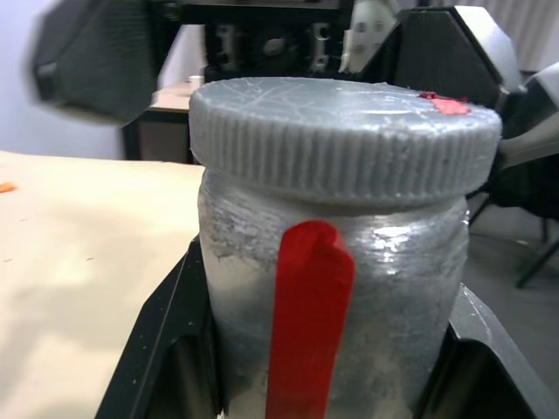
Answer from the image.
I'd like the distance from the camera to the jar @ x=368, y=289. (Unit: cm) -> 5.4 cm
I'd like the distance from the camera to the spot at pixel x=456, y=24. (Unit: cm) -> 7.8 cm
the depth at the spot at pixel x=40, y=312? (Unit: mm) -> 293 mm
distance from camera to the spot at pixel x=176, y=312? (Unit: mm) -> 61 mm
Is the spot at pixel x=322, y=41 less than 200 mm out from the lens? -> Yep
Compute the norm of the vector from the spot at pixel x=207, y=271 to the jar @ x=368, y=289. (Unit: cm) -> 2.8 cm
